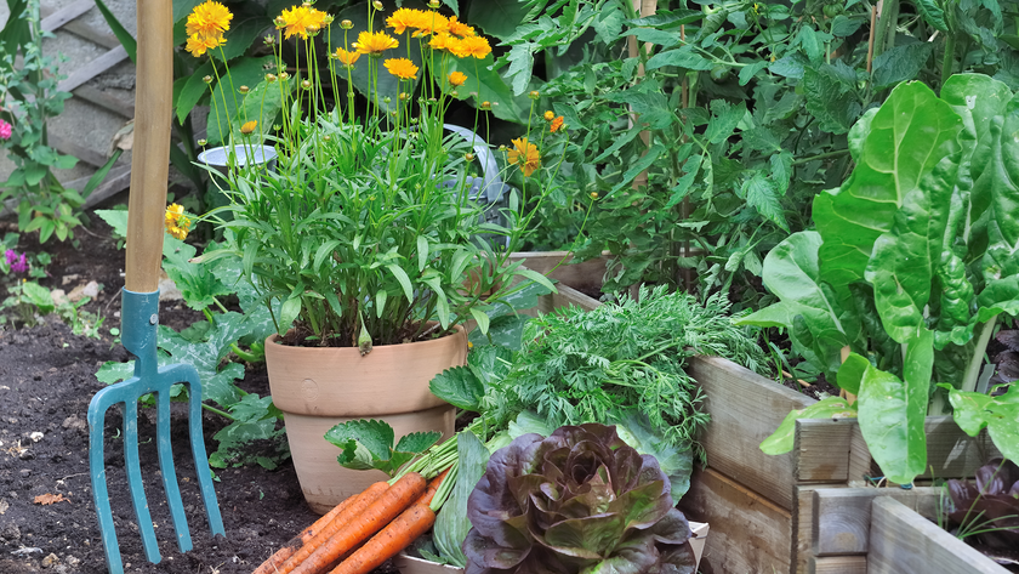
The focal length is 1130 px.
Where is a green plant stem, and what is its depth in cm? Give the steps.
Pixel: (978, 357)
Edge pixels: (966, 391), (991, 319)
Apparent span = √((991 − 966)² + (391 − 319)²) = 76 px
True span ≈ 8.4 cm
Depth = focal length × true span / apparent span = 1130 × 8.4 / 76 = 124.9 cm
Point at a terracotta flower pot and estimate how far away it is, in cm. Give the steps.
Pixel: (356, 398)
Edge pixels: (288, 437), (465, 347)
Apparent span = √((465 − 288)² + (437 − 347)²) = 199 px
True span ≈ 29.7 cm
Depth = focal length × true span / apparent span = 1130 × 29.7 / 199 = 168.6 cm
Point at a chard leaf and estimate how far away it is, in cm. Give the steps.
Pixel: (883, 180)
Edge pixels: (823, 277), (934, 95)
Apparent span = √((934 − 823)² + (277 − 95)²) = 213 px
True span ≈ 23.0 cm
Depth = focal length × true span / apparent span = 1130 × 23.0 / 213 = 122.0 cm
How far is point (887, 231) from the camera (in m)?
1.21
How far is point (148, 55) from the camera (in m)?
1.52
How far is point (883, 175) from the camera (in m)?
1.21
